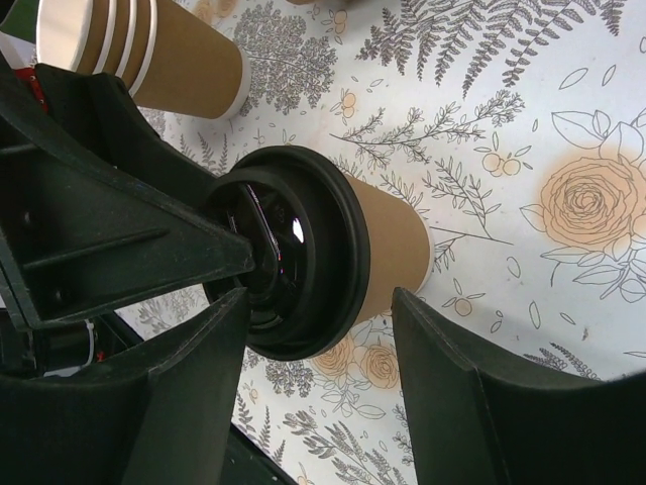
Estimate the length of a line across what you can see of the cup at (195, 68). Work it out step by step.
Real size ≈ 6.8 cm
Endpoints: (183, 113), (208, 25)
Size in the image = sqrt((208 - 183)^2 + (113 - 25)^2) = 91 px
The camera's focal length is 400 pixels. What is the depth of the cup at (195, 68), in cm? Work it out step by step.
Distance = focal length * real size / size in the image = 400 * 6.8 / 91 = 29.9 cm
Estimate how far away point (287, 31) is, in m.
0.301
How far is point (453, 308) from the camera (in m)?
0.215
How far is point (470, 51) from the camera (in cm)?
21.1
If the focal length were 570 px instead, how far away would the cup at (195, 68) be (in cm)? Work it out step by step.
Distance = focal length * real size / size in the image = 570 * 6.8 / 91 = 42.6 cm
